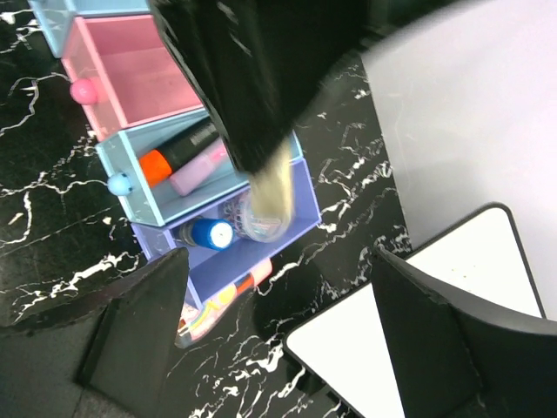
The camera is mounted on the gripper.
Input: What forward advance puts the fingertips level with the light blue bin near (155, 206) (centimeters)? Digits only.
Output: 8.6
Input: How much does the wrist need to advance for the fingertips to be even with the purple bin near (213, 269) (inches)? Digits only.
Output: 3.6
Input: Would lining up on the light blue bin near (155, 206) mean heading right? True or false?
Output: false
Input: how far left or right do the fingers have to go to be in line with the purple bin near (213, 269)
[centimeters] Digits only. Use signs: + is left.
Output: +6.5
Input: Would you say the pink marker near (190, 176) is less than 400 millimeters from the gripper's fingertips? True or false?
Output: true
